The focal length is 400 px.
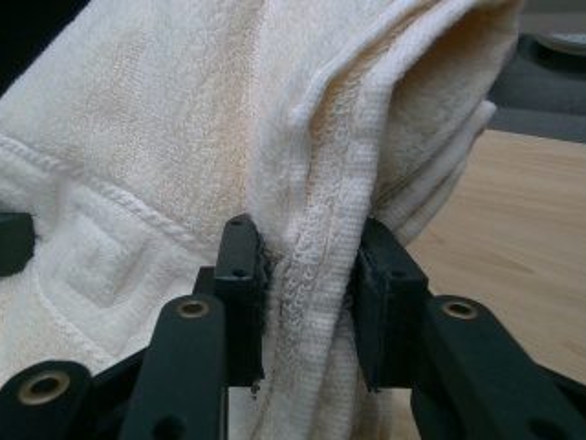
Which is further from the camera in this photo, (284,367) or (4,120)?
(4,120)

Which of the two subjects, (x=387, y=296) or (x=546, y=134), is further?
(x=546, y=134)

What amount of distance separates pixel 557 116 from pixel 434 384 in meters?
1.637

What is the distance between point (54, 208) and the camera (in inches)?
4.46

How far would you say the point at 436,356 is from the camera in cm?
6.4

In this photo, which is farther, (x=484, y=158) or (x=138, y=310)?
(x=484, y=158)

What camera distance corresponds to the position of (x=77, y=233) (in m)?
0.103

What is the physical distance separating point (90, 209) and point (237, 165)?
45 mm

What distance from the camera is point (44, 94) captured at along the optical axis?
0.398 feet

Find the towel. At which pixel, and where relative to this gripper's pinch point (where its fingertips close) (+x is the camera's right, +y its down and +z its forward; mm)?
(304,266), offset (1, 2, -37)

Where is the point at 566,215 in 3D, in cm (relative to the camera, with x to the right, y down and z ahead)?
(23.8, -0.4, 36.2)

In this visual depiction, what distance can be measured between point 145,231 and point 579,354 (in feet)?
0.989

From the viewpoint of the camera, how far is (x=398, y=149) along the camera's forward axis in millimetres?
84

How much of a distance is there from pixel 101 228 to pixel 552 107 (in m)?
1.698

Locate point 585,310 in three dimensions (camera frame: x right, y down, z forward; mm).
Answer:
(207, 65, 296)

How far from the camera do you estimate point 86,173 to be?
104mm

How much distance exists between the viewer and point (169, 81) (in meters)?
0.095

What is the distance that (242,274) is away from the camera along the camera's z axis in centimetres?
6.9
